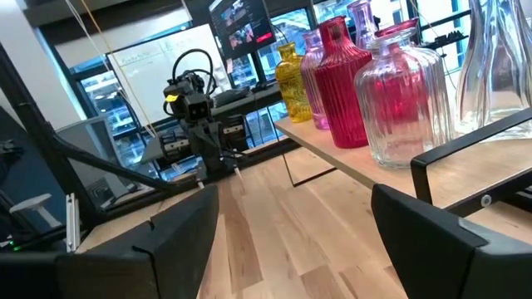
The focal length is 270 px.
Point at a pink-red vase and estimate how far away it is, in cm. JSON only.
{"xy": [311, 36], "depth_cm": 37.7}
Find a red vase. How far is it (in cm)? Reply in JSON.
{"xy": [346, 58], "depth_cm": 25.8}
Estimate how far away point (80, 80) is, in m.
3.16
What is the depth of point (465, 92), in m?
0.22
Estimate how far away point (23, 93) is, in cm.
60.6
